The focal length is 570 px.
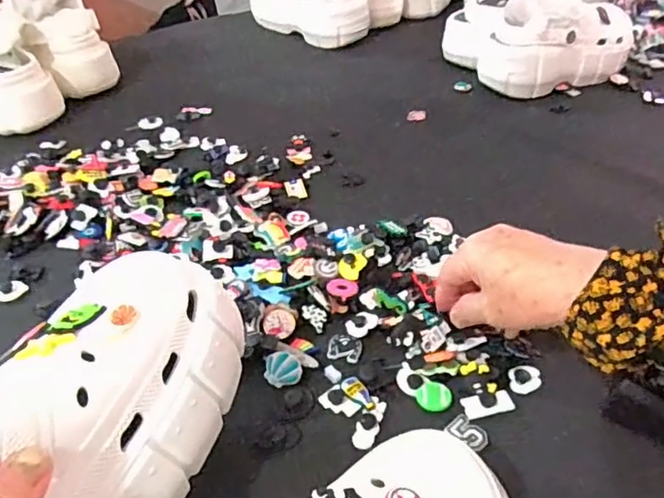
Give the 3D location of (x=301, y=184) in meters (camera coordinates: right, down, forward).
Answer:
(-0.033, -0.068, 0.603)

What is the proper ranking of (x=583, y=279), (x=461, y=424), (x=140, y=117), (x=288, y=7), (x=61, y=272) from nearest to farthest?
(x=583, y=279), (x=461, y=424), (x=61, y=272), (x=140, y=117), (x=288, y=7)

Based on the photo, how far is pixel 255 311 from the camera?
0.456m

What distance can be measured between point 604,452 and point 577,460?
1.9 cm

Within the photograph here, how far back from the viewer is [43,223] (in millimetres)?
544

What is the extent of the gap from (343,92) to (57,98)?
370 mm

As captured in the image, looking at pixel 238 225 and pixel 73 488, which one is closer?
pixel 73 488

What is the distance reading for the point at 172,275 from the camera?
31.4 cm

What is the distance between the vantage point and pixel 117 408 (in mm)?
266

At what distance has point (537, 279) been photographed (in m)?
0.335

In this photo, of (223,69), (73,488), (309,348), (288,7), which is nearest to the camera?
(73,488)

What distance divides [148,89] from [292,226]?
38.4cm

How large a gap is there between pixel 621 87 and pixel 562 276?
0.606 metres

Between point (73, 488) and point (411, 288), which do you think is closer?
point (73, 488)

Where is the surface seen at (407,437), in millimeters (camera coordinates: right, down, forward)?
(40, 100, 302)

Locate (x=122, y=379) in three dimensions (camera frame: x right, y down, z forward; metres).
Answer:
(-0.099, 0.062, 0.270)

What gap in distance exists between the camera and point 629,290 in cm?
29.7

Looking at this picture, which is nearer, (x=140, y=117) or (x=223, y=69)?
(x=140, y=117)

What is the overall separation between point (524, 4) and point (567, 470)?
0.601 m

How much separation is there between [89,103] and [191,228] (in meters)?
0.345

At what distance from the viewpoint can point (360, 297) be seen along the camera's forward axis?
465 millimetres

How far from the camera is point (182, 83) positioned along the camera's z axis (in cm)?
81.2

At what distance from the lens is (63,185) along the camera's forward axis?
58.1cm
